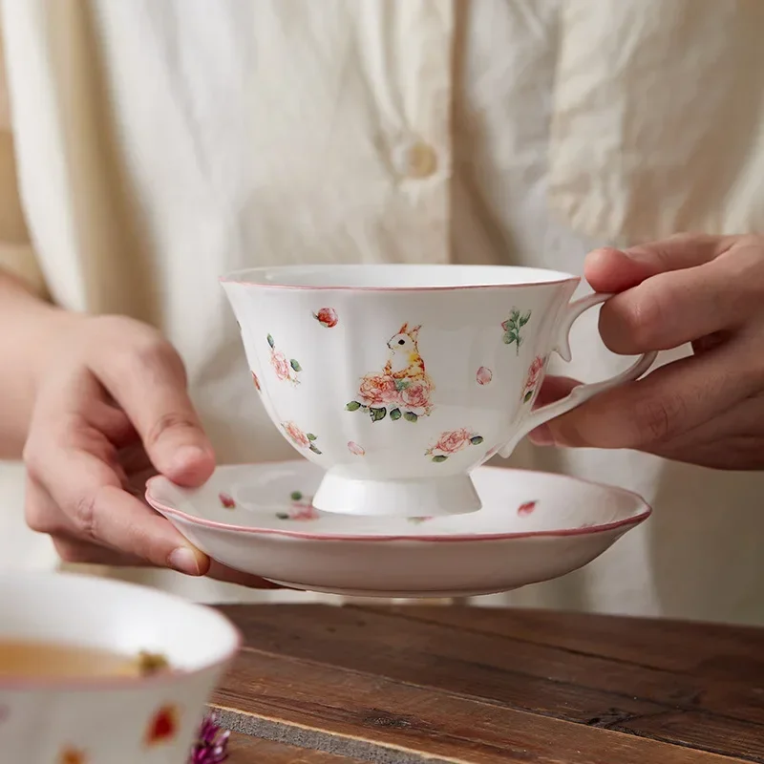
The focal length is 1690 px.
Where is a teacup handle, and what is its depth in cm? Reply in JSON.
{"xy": [581, 390], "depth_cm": 50.3}
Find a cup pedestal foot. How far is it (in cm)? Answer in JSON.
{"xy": [397, 497], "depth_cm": 49.5}
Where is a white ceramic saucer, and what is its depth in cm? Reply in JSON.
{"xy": [398, 545], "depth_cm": 43.9}
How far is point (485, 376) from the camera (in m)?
0.472
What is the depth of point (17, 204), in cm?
65.4
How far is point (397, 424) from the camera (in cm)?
47.5
